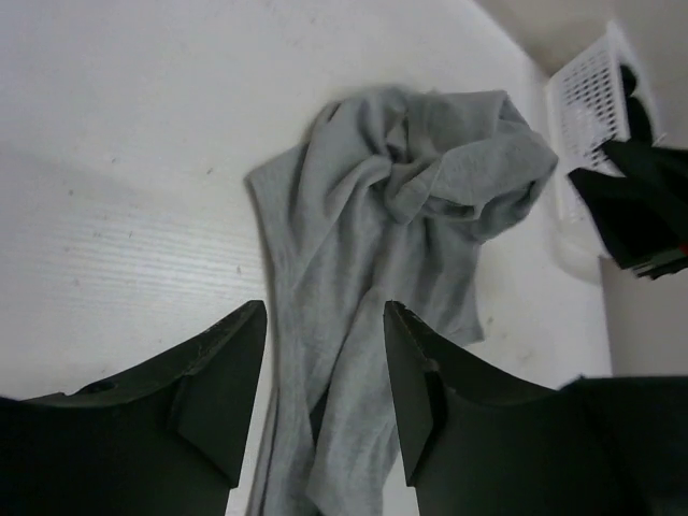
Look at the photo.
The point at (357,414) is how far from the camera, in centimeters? 30.9
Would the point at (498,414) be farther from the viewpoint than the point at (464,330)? no
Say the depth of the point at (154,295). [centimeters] 22.9
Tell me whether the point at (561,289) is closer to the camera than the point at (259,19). no
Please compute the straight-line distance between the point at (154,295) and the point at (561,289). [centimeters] 56.1
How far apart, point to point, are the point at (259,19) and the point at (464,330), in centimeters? 32.9
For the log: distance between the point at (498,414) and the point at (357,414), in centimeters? 27.9
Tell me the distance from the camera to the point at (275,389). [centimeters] 27.0
